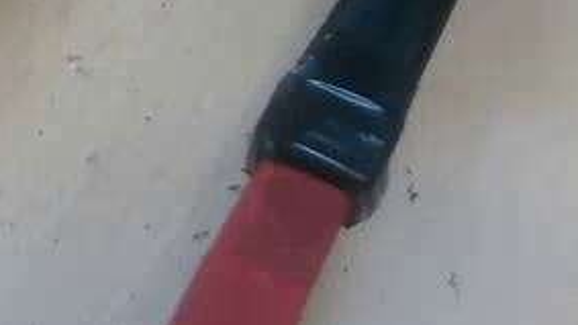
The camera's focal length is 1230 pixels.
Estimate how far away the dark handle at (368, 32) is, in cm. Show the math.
Physical size ≈ 2.1 cm
Edges: (332, 14), (427, 61)
Size in the image = √((427 - 332)² + (61 - 14)²) = 106 px
Distance from the camera = focal length × physical size / size in the image = 1230 × 2.1 / 106 = 24.4 cm
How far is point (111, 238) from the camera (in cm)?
32.8
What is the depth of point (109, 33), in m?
0.357
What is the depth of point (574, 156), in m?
0.327
